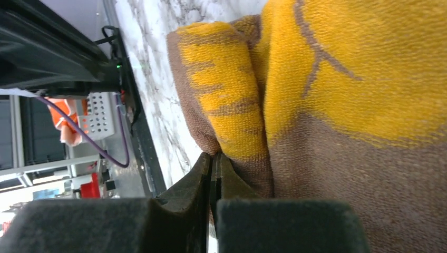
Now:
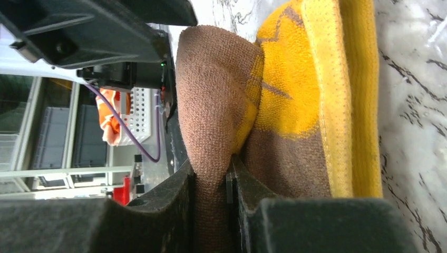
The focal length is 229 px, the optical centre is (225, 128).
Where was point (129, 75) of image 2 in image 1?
[83, 83]
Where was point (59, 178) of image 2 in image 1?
[13, 178]
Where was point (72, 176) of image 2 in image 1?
[28, 174]
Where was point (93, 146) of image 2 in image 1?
[47, 140]
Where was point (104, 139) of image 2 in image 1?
[62, 140]
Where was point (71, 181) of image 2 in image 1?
[28, 178]
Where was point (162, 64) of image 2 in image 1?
[118, 65]
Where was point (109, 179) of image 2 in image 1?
[72, 171]
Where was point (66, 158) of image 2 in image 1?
[17, 156]
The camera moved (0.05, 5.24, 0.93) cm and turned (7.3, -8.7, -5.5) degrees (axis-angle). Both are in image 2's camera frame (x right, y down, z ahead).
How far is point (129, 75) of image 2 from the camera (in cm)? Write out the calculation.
Same point in image 1: (83, 83)
Lens distortion: small
Without the rotation = (83, 83) rotated by (-7.3, 8.7, 5.5) degrees = (132, 104)
Disparity in y = 104 − 75 = 29 px
Pixels from centre = 104 − 128 = -24 px
Depth = (focal length × move down − pixels from centre × move ahead) ÷ disparity = (229 × 5.24 − (-24) × 0.93) ÷ 29 = (1199.96 − (-22.32)) ÷ 29 = 1222.28 ÷ 29 = 42.1 cm
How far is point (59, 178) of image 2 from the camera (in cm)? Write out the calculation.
Same point in image 1: (13, 178)
Lens distortion: small
Without the rotation = (13, 178) rotated by (-7.3, 8.7, 5.5) degrees = (61, 184)
Disparity in y = 184 − 178 = 6 px, too small to triangulate
Estimated depth ≈ 195.1 cm
